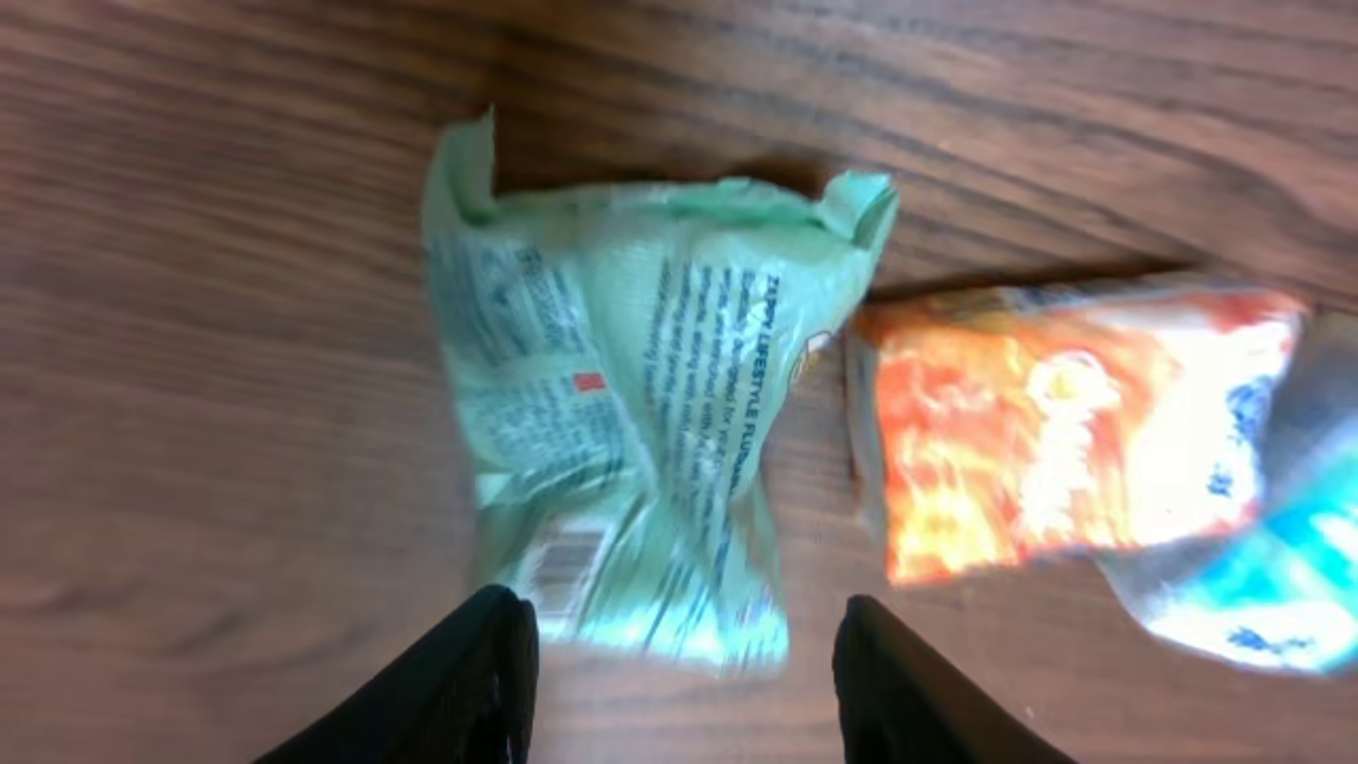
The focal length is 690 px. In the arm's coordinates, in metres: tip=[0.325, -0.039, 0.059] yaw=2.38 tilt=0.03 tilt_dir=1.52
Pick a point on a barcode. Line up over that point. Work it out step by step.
Barcode: pixel (559, 565)
Where the gripper would land: (672, 402)
Offset right in the picture ≈ -0.025 m
Offset up in the picture ≈ -0.029 m
Picture right, in the arm's axes = (cos(yaw), sin(yaw)) = (cos(2.38), sin(2.38)) = (-0.724, 0.690)
Picture up, in the arm's axes = (-sin(yaw), cos(yaw)) = (-0.690, -0.724)
Move = offset right × picture right + offset up × picture up = -0.025 × (-0.724, 0.690) + (-0.029) × (-0.690, -0.724) = (0.038, 0.004) m
Goal = tip + move = (0.325, -0.039) + (0.038, 0.004) = (0.363, -0.035) m
Distance to move = √(0.038² + 0.004²) = 0.038 m
Lined up to begin with (within 0.02 m)? 0.038 ≥ 0.02, so no
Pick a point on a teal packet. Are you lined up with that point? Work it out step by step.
Teal packet: pixel (643, 300)
Where the gripper would land: (672, 402)
Offset right in the picture ≈ -0.005 m
Offset up in the picture ≈ 0.040 m
Picture right, in the arm's axes = (cos(yaw), sin(yaw)) = (cos(2.38), sin(2.38)) = (-0.724, 0.690)
Picture up, in the arm's axes = (-sin(yaw), cos(yaw)) = (-0.690, -0.724)
Move = offset right × picture right + offset up × picture up = -0.005 × (-0.724, 0.690) + 0.040 × (-0.690, -0.724) = (-0.024, -0.032) m
Goal = tip + move = (0.325, -0.039) + (-0.024, -0.032) = (0.301, -0.071) m
Distance to move = √((-0.024)² + (-0.032)²) = 0.040 m
Lined up (within 0.02 m)? 0.040 ≥ 0.02, so no
